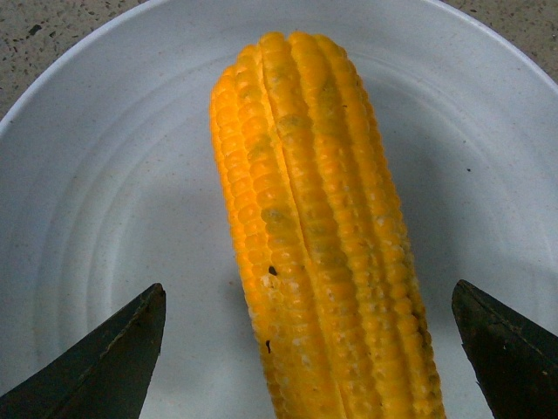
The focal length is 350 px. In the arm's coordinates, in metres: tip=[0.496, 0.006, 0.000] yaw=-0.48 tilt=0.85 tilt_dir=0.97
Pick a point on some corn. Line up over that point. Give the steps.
Corn: at (314, 219)
Spot straight below the gripper: (306, 291)
Error right in the picture ≈ -0.003 m
Error up in the picture ≈ 0.015 m
Picture right, in the arm's axes = (cos(yaw), sin(yaw)) = (cos(-0.48), sin(-0.48)) = (0.887, -0.462)
Picture up, in the arm's axes = (-sin(yaw), cos(yaw)) = (0.462, 0.887)
Move = error right × picture right + error up × picture up = -0.003 × (0.887, -0.462) + 0.015 × (0.462, 0.887) = (0.004, 0.015) m
Target = tip + move = (0.496, 0.006) + (0.004, 0.015) = (0.500, 0.021) m
Distance to move = √(0.004² + 0.015²) = 0.016 m
Lined up before moving (within 0.02 m)? 0.016 < 0.02, so yes
